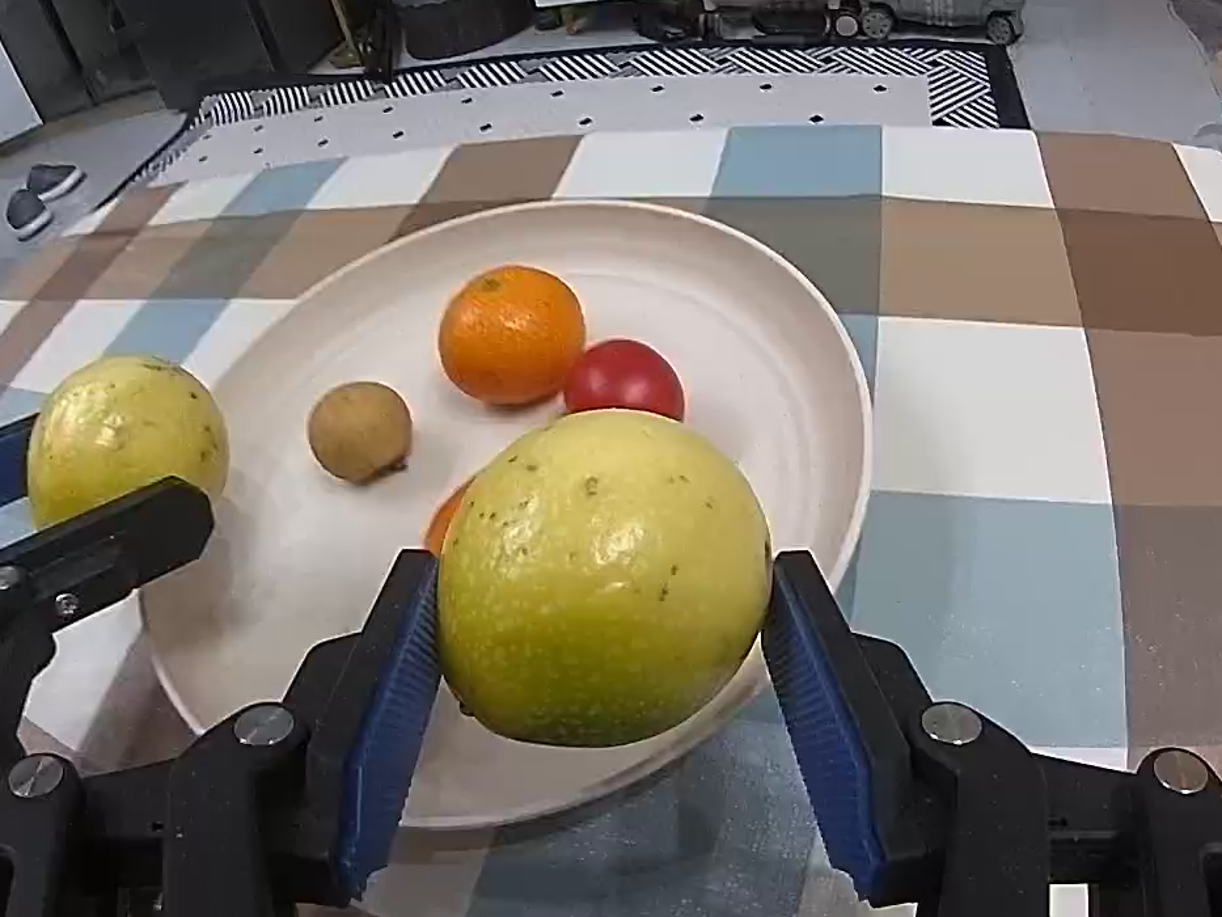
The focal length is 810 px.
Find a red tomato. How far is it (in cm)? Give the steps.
Position in the image: (620, 371)
Edge pixels: (570, 373), (680, 381)
Size in the image = √((680 − 570)² + (381 − 373)²) = 110 px
Real size ≈ 2.8 cm
Distance = focal length × real size ÷ size in the image = 810 × 2.8 ÷ 110 = 20.6 cm
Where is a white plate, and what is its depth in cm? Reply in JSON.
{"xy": [300, 554], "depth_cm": 21.3}
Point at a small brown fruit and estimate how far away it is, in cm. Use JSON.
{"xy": [358, 430], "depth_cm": 21.2}
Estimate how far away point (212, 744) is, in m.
0.069
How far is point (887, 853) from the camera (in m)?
0.061
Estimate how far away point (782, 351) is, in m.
0.215
